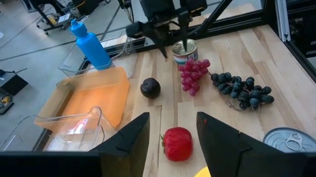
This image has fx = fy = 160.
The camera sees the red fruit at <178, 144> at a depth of 30.4 centimetres.
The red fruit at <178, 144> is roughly 5.8 centimetres across.
